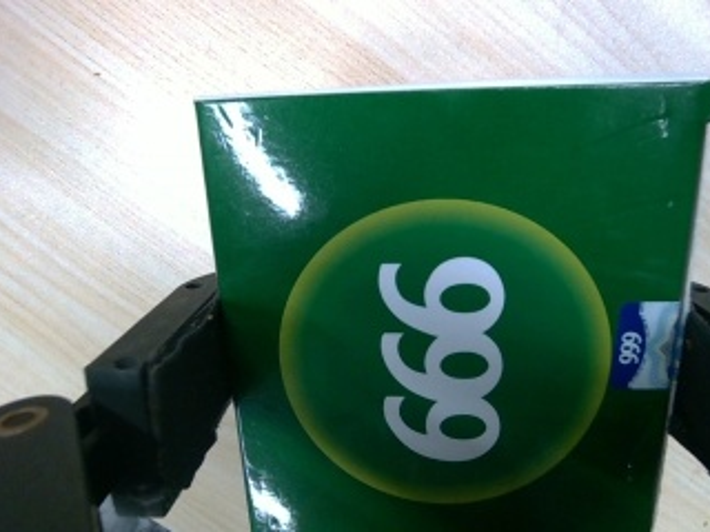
Find the distance between the glossy green box located at (458, 322) and the camera. Use mm. Roughly is fine. Answer in JSON.
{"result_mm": 68}
Find the distance between the point at (637, 404) and the camera. Use mm. Roughly is fine. Answer in JSON.
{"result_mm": 67}
Find the distance between the point at (149, 78) and the camera. Use mm. Roughly is fine. Answer in JSON.
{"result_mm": 149}
Find the distance between the point at (471, 189) and the camera. Use mm. Roughly is fine. Answer in JSON.
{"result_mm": 62}
